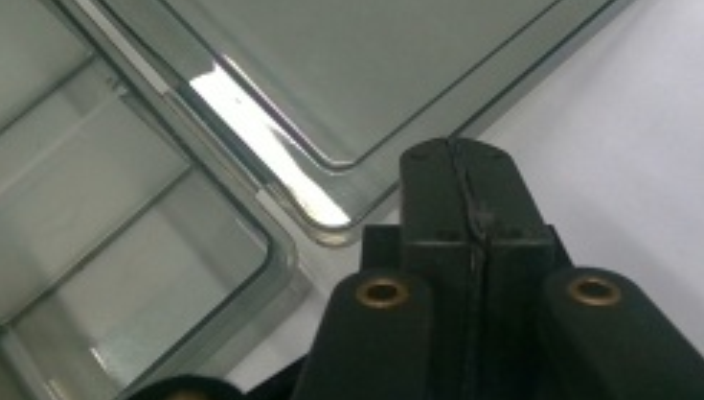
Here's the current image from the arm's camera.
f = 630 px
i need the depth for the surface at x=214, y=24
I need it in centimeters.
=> Roughly 17.5 cm.
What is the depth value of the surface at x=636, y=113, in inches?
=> Roughly 6.1 in.
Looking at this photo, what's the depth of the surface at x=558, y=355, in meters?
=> Roughly 0.066 m.
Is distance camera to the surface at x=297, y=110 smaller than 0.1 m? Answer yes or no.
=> No.
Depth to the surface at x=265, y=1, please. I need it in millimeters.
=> Roughly 175 mm.
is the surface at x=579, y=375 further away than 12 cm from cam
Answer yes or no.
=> No.
